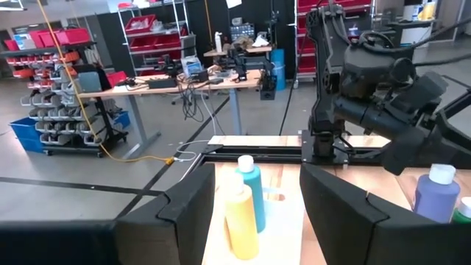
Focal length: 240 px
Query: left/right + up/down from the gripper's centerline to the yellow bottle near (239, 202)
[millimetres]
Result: Left 8 millimeters, then down 167 millimeters
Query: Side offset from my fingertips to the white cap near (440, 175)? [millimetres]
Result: Right 289 millimeters
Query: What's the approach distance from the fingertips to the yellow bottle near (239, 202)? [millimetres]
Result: About 213 millimeters
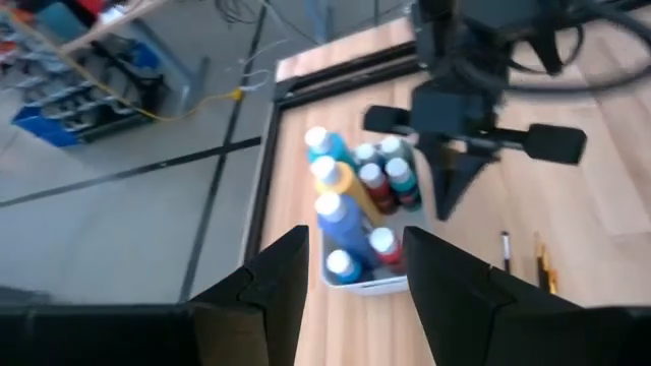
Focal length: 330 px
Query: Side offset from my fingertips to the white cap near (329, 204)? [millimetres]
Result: Left 10 millimeters
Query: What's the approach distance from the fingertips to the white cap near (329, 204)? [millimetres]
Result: About 226 millimeters
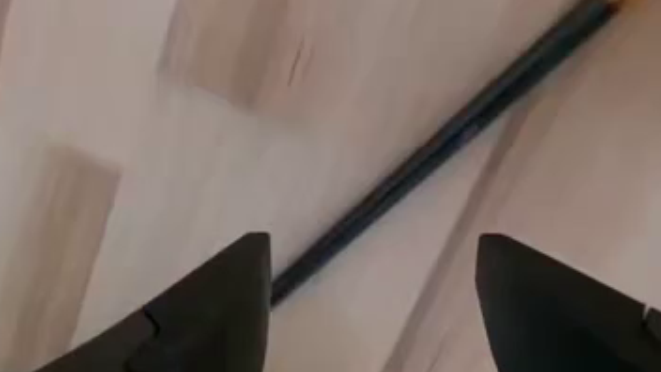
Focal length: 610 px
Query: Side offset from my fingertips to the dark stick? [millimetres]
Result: Right 56 millimeters
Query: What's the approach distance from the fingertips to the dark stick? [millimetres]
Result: About 57 millimeters
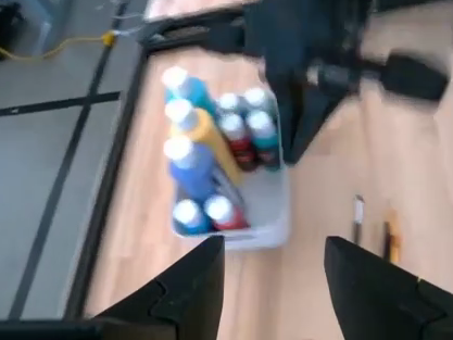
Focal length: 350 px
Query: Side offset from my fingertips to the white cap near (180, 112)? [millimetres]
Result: Left 80 millimeters
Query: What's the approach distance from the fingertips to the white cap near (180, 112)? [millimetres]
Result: About 284 millimeters
